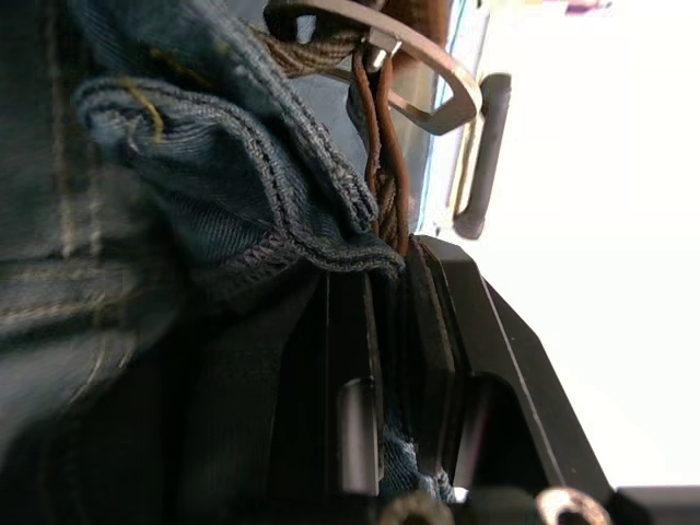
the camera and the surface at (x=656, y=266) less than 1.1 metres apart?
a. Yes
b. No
a
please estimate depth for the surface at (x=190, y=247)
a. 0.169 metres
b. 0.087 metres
b
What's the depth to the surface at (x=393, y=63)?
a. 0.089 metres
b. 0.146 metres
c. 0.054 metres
a
